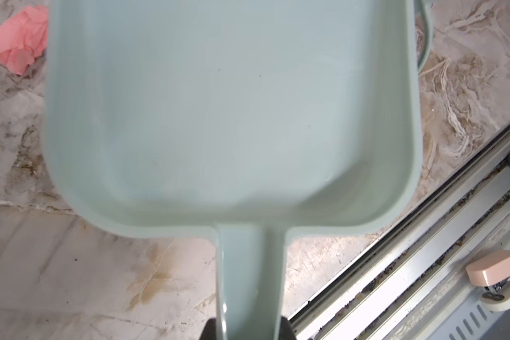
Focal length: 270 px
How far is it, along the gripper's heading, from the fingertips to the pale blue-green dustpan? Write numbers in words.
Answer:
Four centimetres.
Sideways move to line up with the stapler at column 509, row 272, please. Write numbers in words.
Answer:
Twenty-seven centimetres right.
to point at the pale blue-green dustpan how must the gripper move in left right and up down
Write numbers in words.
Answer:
Zero centimetres left / six centimetres up.
